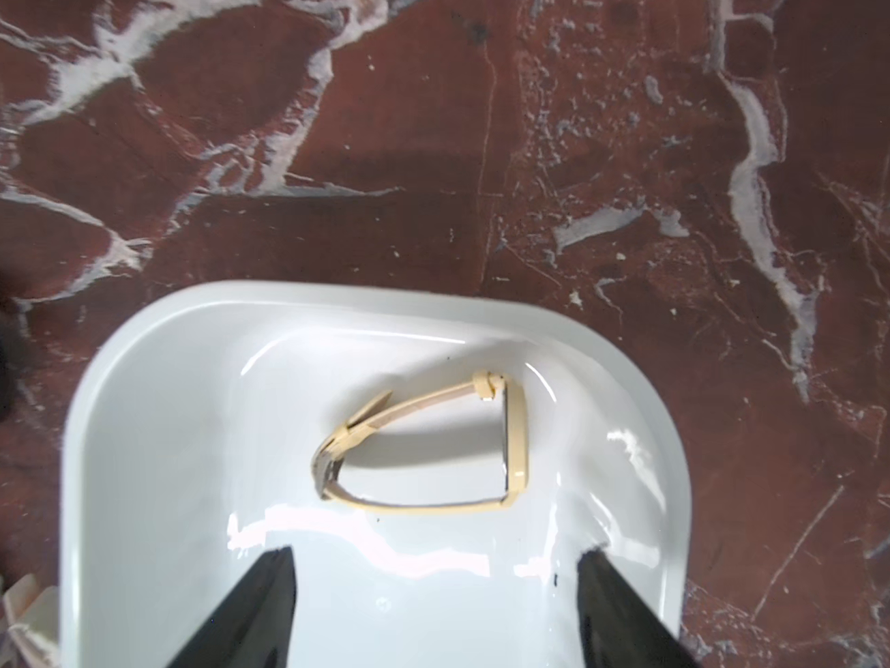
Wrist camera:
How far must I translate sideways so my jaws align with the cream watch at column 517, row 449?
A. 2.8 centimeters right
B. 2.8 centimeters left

A

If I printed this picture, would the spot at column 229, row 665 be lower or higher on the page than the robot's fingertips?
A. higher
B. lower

B

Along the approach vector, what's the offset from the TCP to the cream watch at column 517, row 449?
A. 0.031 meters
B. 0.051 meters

B

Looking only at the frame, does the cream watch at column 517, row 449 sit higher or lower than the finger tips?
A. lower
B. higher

B

